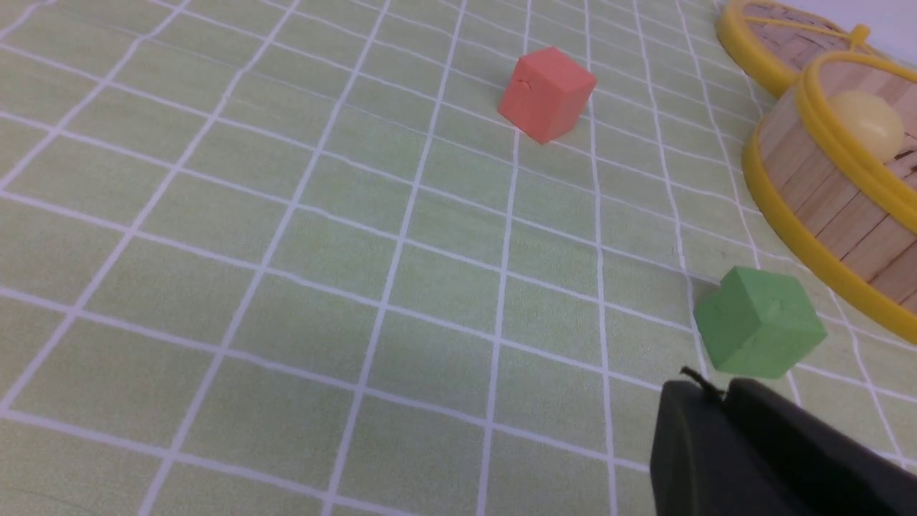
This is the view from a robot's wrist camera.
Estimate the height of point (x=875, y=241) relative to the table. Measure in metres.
It's 0.035 m up.
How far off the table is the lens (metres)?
The camera is at 0.195 m.
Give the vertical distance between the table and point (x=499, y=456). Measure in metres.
It's 0.000 m up.
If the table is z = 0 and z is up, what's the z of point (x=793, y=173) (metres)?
It's 0.029 m up.
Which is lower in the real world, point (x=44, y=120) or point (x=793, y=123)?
Point (x=44, y=120) is lower.
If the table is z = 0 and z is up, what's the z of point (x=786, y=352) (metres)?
It's 0.019 m up.
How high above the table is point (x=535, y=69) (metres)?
Its height is 0.034 m.
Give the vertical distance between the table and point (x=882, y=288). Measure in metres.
It's 0.017 m up.
